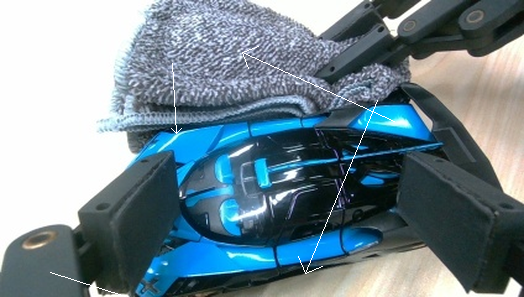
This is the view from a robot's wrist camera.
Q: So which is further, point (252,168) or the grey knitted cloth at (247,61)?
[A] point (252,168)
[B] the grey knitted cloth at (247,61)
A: B
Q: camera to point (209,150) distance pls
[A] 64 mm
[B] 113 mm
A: B
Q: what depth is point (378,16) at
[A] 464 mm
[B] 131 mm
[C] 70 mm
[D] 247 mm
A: B
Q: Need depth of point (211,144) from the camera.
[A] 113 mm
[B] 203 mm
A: A
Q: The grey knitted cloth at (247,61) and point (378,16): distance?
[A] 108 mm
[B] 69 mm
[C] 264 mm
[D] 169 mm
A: B
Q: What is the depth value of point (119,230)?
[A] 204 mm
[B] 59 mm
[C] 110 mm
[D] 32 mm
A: B
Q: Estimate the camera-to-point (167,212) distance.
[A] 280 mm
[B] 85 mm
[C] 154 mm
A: B
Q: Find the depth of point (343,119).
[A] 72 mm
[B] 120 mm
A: B
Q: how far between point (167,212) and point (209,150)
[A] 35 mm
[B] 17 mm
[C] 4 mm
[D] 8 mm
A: A
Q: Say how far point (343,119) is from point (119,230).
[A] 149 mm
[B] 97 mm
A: B
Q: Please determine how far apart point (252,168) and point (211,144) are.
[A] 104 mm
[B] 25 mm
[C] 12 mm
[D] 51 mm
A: B
